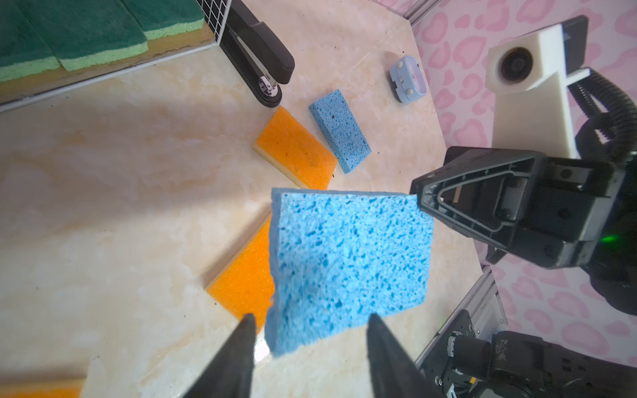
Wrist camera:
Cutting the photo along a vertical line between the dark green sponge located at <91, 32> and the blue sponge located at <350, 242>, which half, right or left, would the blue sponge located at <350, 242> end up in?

Right

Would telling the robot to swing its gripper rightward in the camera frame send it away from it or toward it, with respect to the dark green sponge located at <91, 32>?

Away from it

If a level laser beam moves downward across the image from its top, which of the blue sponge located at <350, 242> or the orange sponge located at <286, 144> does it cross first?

The orange sponge

